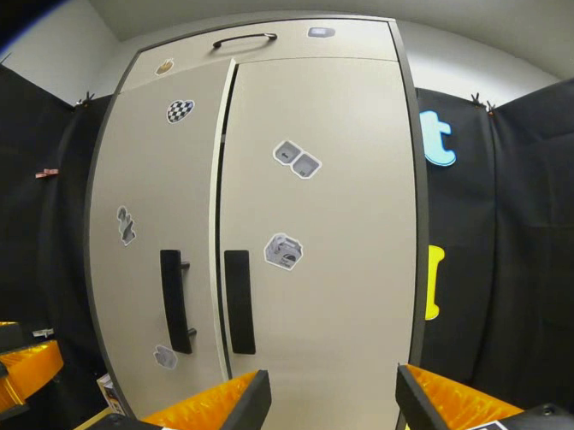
Operator: depth from camera for the spot at x=188, y=203
Report lengths in centimeters. Roughly is fine. Digits only.
Robot: 31
Operator: Estimate the camera's range to the spot at x=308, y=179. Report lengths in centimeters. Roughly is fine. Digits only.
Robot: 32
Operator: How much distance separates the camera from the spot at x=304, y=250 in centimeters? Roughly is fine. Digits only.
Robot: 31
Operator: The spot at x=391, y=112: less than 81 cm from camera? Return a boolean.
Robot: True
Operator: Depth to the spot at x=323, y=296, please. Report lengths in centimeters. Roughly is fine. Digits only.
Robot: 30
Operator: Guess how far the spot at x=306, y=335 is from the lens. Report lengths in centimeters. Roughly is fine. Digits only.
Robot: 30
Operator: What's the camera's distance to the spot at x=308, y=185 in centimeters? Roughly is fine. Digits only.
Robot: 32
